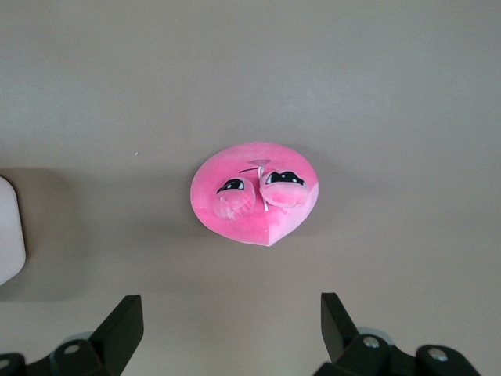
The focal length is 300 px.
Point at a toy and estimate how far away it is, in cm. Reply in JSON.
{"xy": [254, 192], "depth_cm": 35.4}
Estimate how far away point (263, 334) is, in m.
0.57
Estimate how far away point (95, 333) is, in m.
0.12
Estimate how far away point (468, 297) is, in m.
0.55
